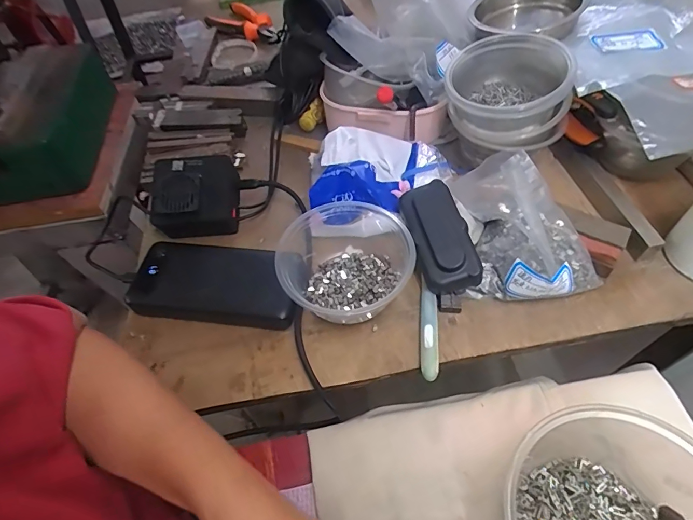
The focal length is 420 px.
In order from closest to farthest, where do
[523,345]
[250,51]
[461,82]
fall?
[523,345] < [461,82] < [250,51]

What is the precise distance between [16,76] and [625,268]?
71.1 centimetres

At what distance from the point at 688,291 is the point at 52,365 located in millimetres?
490

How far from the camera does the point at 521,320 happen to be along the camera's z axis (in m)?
0.363

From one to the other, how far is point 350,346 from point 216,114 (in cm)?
33.1

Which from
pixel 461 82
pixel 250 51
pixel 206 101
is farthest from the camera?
pixel 250 51

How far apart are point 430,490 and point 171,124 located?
0.477 meters

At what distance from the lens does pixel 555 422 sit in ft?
0.904

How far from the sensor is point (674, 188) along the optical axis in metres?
0.436

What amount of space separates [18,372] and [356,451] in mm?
235

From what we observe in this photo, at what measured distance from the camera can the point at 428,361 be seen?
0.338 metres

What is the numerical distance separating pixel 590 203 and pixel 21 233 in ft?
2.228

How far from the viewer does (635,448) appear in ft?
1.088

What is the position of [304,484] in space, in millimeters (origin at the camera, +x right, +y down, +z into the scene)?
(-33, 178, 329)

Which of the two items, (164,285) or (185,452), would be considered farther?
(164,285)

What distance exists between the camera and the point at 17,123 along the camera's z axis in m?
0.458

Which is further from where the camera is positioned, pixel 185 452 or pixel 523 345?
pixel 523 345

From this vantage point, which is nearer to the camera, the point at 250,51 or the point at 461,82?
the point at 461,82

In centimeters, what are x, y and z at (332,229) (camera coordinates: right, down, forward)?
(-1.4, -3.1, 41.8)

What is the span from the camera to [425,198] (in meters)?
0.393

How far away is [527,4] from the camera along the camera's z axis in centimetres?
48.6

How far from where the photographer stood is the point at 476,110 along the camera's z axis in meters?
0.391

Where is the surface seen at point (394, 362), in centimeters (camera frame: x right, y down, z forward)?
(4.0, 8.6, 35.0)
